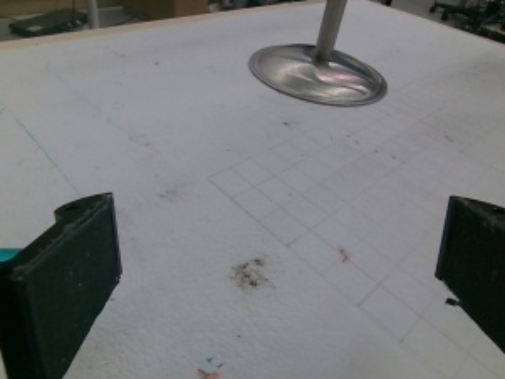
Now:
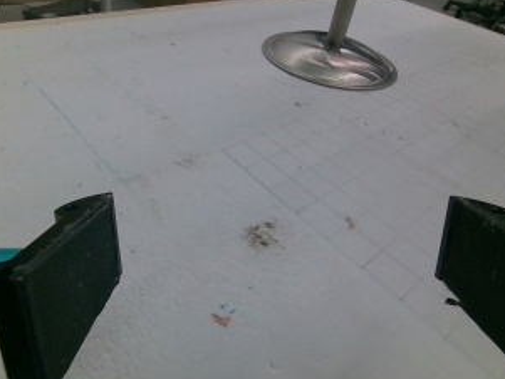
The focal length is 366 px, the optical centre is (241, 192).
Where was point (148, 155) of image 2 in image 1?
[129, 187]
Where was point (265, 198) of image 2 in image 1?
[254, 231]
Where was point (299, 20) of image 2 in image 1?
[286, 33]
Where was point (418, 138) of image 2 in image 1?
[411, 155]
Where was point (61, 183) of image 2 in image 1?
[35, 224]
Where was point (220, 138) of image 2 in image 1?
[206, 165]
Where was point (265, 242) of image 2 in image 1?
[255, 281]
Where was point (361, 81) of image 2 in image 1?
[351, 95]
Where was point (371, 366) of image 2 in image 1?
out of view
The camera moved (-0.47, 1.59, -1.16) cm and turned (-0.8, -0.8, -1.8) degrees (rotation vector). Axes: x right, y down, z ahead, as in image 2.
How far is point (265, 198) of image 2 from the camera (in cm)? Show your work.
Match in image 1: (254, 231)
Lens distortion: small
With the camera's turn undone = (254, 231) rotated by (0.8, 0.8, 1.8) degrees = (258, 226)
Disparity in y = 226 - 198 = 28 px
Pixels from centre = 226 - 192 = 34 px
Depth = (focal length × move down - pixels from centre × move ahead) / disparity = (366 × 1.59 - 34 × (-1.16)) / 28 = (581.94 - (-39.44)) / 28 = 621.38 / 28 = 22.2 cm
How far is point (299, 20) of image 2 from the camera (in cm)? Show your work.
Match in image 1: (286, 33)
Lens distortion: small
With the camera's turn undone = (286, 33) rotated by (0.8, 0.8, 1.8) degrees = (297, 28)
Disparity in y = 28 - 20 = 8 px, too small to triangulate
Estimated depth ≈ 50.3 cm
